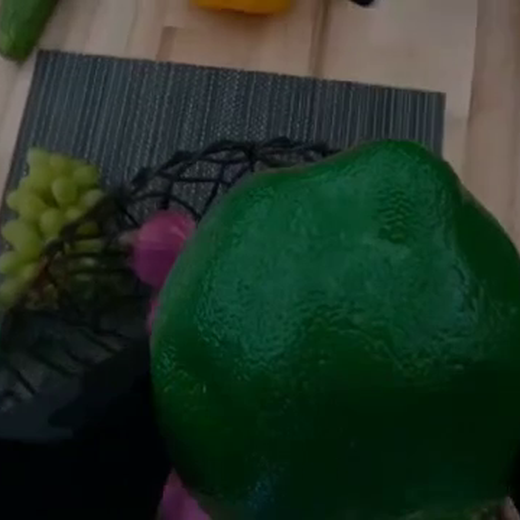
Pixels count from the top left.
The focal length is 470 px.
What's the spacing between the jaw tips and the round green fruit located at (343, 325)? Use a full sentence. From the fingertips, the distance to the round green fruit located at (343, 325) comes to 4.7 centimetres.
